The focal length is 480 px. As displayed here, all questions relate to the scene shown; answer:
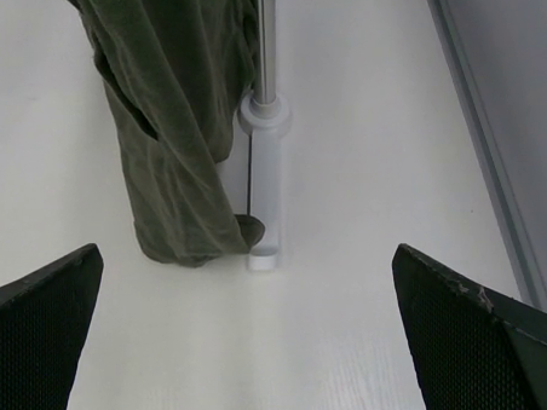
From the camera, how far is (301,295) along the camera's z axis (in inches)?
18.42

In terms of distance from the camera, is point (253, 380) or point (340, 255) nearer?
point (253, 380)

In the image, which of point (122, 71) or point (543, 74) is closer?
point (122, 71)

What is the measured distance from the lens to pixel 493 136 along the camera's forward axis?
0.57 metres

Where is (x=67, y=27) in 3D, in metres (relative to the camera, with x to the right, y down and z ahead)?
(-0.276, -0.238, 0.613)

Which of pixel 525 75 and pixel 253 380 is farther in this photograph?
pixel 525 75

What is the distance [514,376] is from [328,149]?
46.2 cm

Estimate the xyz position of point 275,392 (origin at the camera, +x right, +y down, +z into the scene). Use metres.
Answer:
(0.001, 0.168, 0.432)

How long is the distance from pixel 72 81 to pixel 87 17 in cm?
46.0

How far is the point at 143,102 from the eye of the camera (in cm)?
19.8

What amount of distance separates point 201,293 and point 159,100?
0.31 metres

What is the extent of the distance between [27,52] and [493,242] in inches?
23.72

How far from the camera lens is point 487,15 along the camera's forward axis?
1.867ft

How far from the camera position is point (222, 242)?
350 mm

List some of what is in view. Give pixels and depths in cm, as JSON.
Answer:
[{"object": "table", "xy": [353, 171], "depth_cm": 52.5}]

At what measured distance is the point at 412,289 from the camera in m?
0.13

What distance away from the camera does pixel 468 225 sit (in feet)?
1.64

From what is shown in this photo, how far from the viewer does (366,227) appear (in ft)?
1.63
